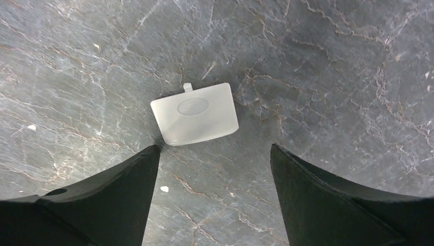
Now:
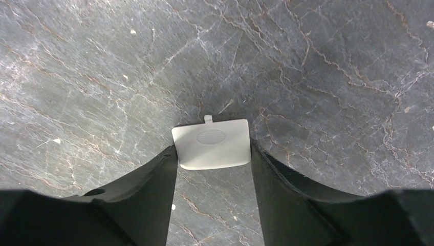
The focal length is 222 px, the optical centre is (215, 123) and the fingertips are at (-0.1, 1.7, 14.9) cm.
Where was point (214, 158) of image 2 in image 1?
[200, 130]
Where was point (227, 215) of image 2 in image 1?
[223, 192]
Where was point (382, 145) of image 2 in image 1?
[375, 99]
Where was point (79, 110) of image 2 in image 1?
[50, 89]
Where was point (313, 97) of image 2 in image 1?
[300, 51]
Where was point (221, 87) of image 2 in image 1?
[201, 48]
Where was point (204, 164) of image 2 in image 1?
[191, 137]
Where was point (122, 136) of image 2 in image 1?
[101, 115]
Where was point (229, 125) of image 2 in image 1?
[211, 91]
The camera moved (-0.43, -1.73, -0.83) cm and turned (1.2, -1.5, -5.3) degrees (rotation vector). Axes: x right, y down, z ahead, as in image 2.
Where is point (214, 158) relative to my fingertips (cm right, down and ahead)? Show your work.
In image 1: (200, 130)
Lens distortion: small
Corrected for the turn = (200, 130) rotated by (-1.2, 1.5, 5.3) degrees = (205, 133)
Parallax in y = 133 - 158 = -25 px
Pixels from centre = 133 - 123 = 10 px
Depth = (focal length * move down - pixels from centre * move ahead) / parallax = (222 * (-1.73) - 10 * (-0.83)) / (-25) = (-384.06 - (-8.3)) / (-25) = -375.76 / (-25) = 15.0 cm
Right of the camera = (x - centre x) * depth / focal length = (214 - 215) * 15.0 / 222 = -0.1 cm
Down from the camera = (y - centre y) * depth / focal length = (158 - 123) * 15.0 / 222 = 2.4 cm
Offset = (right, down, depth) - fingertips = (-0.1, 2.4, 15.0) - (-0.1, 1.7, 14.9) = (0.0, 0.7, 0.1) cm
Between the fingers? yes
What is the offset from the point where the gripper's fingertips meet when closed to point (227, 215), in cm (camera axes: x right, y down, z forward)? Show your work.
In image 1: (223, 192)
Lens distortion: small
Corrected for the turn = (223, 192) rotated by (-1.2, 1.5, 5.3) degrees = (222, 198)
Parallax in y = 198 - 215 = -17 px
Pixels from centre = 198 - 123 = 75 px
Depth = (focal length * move down - pixels from centre * move ahead) / parallax = (222 * (-1.73) - 75 * (-0.83)) / (-17) = (-384.06 - (-62.25)) / (-17) = -321.81 / (-17) = 18.9 cm
Right of the camera = (x - centre x) * depth / focal length = (227 - 215) * 18.9 / 222 = 1.0 cm
Down from the camera = (y - centre y) * depth / focal length = (215 - 123) * 18.9 / 222 = 7.8 cm
Offset = (right, down, depth) - fingertips = (1.0, 7.8, 18.9) - (-0.1, 1.7, 14.9) = (1.1, 6.1, 4.0) cm
Between the fingers? no
